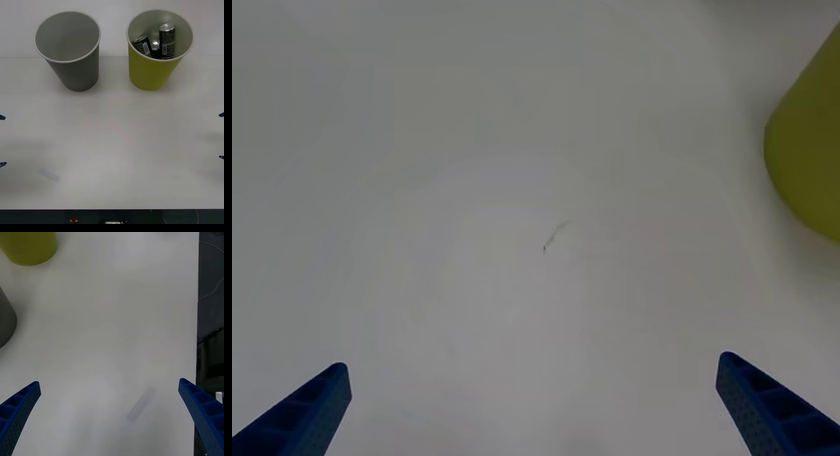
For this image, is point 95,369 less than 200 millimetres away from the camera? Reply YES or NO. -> NO
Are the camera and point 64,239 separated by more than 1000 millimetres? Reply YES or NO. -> NO
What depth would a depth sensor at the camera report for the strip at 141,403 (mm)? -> ~377 millimetres
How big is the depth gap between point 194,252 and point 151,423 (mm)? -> ~184 millimetres
